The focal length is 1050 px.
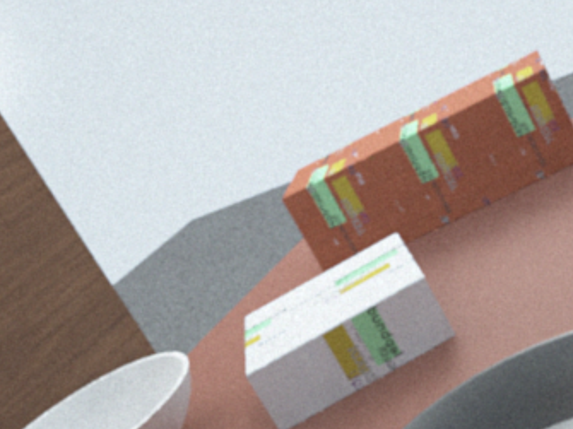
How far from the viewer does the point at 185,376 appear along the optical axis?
605 millimetres

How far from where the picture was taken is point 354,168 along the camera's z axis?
73.3cm

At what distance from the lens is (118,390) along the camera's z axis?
684 millimetres

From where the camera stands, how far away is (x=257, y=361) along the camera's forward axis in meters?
0.561

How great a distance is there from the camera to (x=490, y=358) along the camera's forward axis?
506 mm

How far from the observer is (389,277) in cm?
57.1

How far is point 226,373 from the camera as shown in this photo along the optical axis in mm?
697

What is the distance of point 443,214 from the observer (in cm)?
73.3

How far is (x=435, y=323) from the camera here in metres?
0.550
